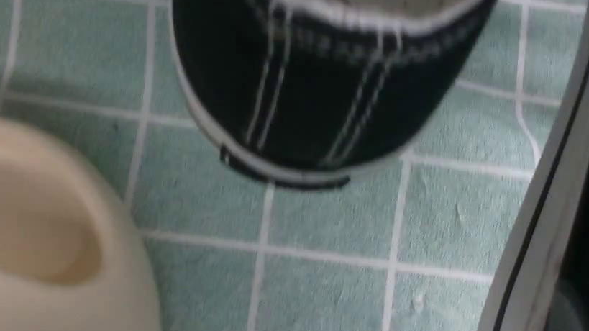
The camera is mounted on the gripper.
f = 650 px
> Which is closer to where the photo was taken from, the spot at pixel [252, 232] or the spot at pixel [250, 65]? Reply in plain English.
The spot at pixel [250, 65] is the nearer one.
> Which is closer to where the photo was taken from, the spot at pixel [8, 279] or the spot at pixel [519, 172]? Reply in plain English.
The spot at pixel [8, 279] is the nearer one.
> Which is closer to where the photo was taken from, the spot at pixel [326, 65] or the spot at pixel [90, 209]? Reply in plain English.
The spot at pixel [326, 65] is the nearer one.
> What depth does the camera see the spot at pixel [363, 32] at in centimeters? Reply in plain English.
Roughly 8.9 centimetres.
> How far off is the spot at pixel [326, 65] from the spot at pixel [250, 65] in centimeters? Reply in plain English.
That's roughly 1.5 centimetres.
